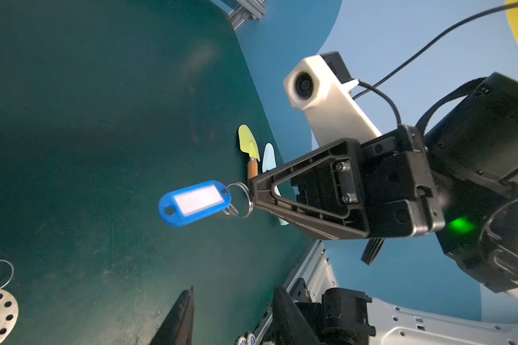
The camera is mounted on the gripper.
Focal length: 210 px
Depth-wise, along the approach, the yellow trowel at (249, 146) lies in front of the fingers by 40.7 centimetres.
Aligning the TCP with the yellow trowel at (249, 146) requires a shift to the right.
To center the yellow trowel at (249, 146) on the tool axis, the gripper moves 4.3 centimetres right and 8.1 centimetres down.
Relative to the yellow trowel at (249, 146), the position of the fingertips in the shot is lower.
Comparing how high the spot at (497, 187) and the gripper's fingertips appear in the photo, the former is higher.
